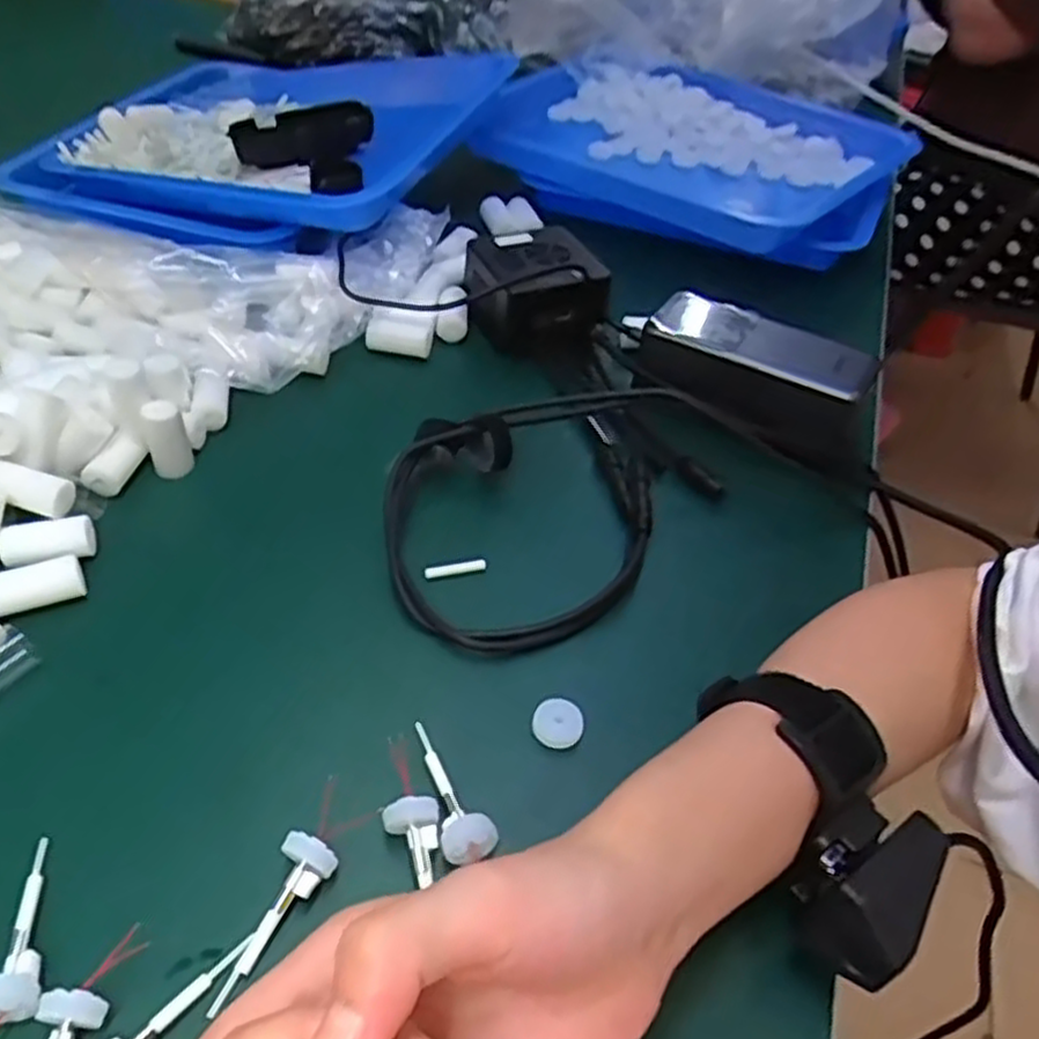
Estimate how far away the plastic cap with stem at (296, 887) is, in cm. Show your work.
Edges: (295, 831), (211, 1020)
Physical size ≈ 7.3 cm
Size in pixels = sqrt((295 - 211)^2 + (1020 - 831)^2) = 207 px
Focal length ≈ 830 px
Distance from the camera = focal length * physical size / size in pixels = 830 * 7.3 / 207 = 29.3 cm
